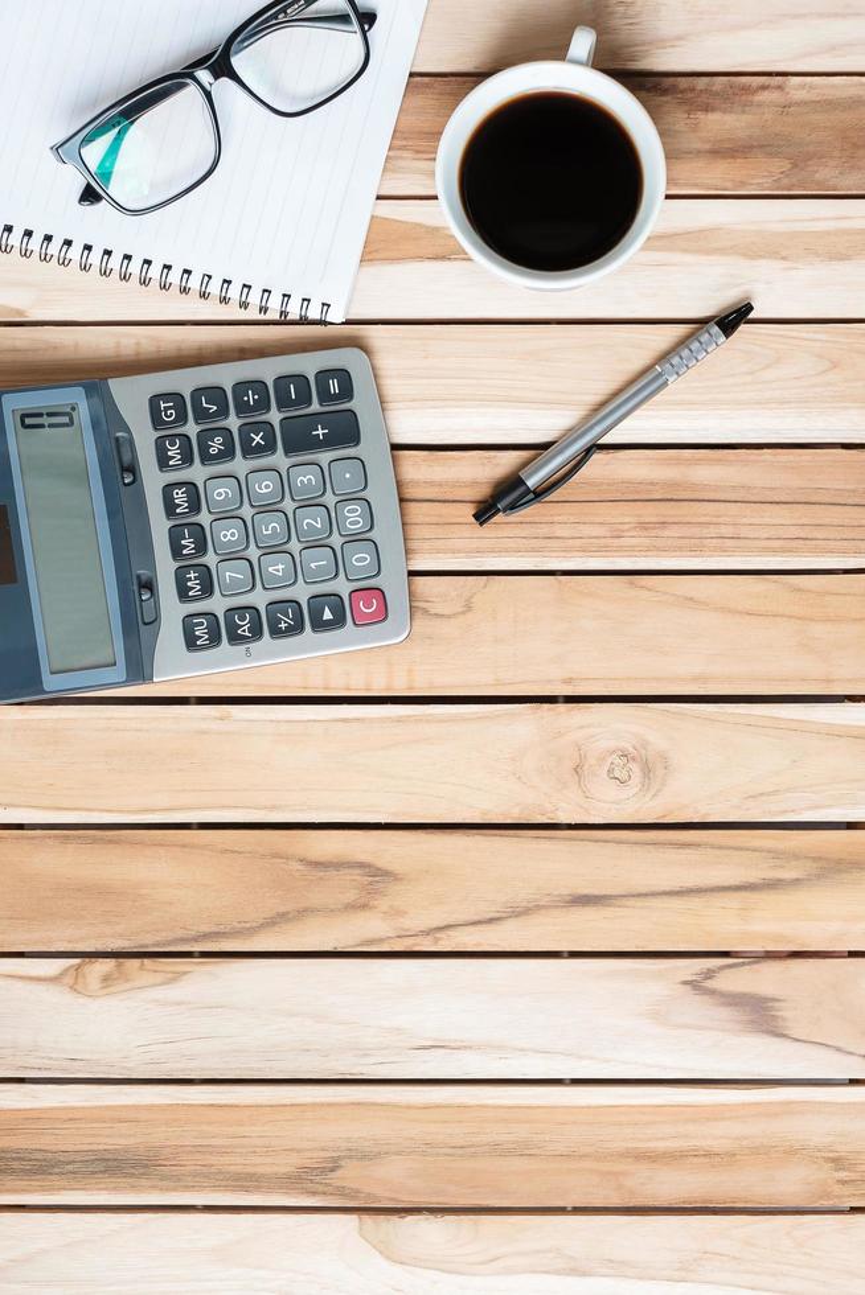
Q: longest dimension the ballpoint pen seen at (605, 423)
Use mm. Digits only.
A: 139
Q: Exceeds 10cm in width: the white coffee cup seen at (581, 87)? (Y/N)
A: N
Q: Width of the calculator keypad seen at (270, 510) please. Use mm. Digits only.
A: 112
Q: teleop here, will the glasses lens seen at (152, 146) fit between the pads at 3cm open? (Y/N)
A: N
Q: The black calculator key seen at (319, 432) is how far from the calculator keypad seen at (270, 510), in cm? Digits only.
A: 3.7
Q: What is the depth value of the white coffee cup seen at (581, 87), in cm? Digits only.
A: 52.3
